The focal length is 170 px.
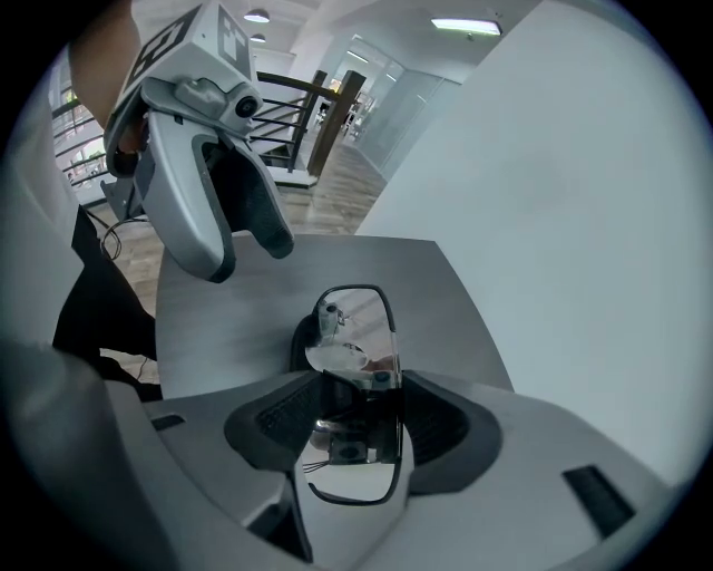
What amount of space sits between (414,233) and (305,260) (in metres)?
0.566

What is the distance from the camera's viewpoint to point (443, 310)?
16.71 inches

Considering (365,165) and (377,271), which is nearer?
(377,271)

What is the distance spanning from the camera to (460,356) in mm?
370

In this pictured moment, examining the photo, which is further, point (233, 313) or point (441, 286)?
point (441, 286)

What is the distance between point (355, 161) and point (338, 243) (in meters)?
3.515

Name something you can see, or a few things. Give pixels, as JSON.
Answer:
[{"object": "glasses", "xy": [353, 335]}]

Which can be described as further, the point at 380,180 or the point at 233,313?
the point at 380,180

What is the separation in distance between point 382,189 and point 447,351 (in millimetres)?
3028

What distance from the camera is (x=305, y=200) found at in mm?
1594

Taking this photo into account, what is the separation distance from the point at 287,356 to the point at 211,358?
99 millimetres

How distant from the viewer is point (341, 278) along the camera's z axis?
32.2 cm

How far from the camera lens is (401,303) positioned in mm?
361

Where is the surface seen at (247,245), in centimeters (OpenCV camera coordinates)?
(-19.5, -6.8, 26.0)

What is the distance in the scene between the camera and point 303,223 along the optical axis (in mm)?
1418

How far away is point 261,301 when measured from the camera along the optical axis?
0.228 metres

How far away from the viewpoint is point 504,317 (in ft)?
1.483

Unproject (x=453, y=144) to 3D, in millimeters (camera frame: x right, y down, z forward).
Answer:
(365, -541, 483)
